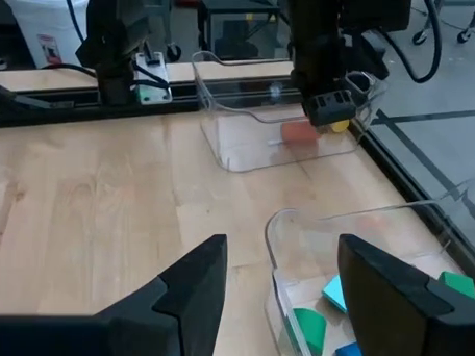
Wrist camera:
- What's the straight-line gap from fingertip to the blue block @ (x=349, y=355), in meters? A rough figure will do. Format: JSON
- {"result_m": 0.22}
